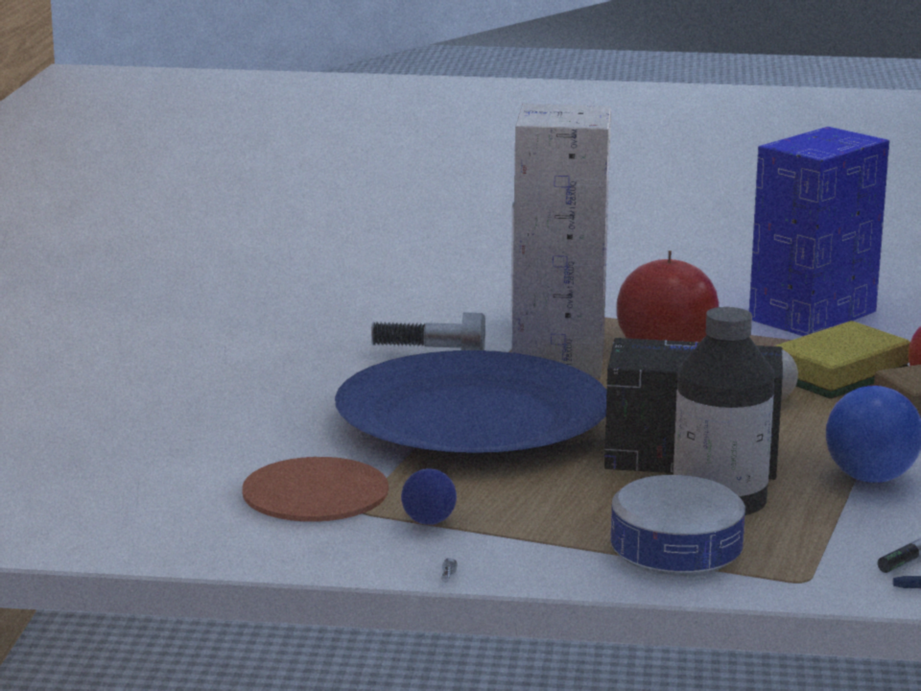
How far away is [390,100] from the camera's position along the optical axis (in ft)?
8.198

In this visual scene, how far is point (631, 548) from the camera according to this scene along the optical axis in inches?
51.52

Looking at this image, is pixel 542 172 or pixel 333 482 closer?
pixel 333 482

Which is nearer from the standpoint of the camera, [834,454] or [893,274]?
[834,454]

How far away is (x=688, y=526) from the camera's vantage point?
1292 millimetres

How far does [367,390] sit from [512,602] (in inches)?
12.84

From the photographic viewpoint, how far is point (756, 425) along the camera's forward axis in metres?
1.368

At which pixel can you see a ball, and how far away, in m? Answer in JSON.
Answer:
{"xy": [429, 496], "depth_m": 1.351}

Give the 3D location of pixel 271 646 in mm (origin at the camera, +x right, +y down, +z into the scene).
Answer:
(-239, 381, 2626)

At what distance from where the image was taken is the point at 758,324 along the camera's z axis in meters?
1.750

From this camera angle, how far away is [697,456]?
4.518 feet

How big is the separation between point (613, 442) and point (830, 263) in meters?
0.355

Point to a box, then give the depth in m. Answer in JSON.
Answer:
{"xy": [561, 233], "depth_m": 1.587}

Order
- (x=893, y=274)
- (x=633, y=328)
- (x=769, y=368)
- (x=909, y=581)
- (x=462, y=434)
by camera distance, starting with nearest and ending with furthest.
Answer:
(x=909, y=581) < (x=769, y=368) < (x=462, y=434) < (x=633, y=328) < (x=893, y=274)

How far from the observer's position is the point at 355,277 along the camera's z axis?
6.110ft

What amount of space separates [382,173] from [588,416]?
2.427 ft

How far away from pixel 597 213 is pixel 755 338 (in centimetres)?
21.6

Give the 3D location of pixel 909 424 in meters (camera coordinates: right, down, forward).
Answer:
(0.305, 0.054, 1.408)

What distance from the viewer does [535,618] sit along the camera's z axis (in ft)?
4.201
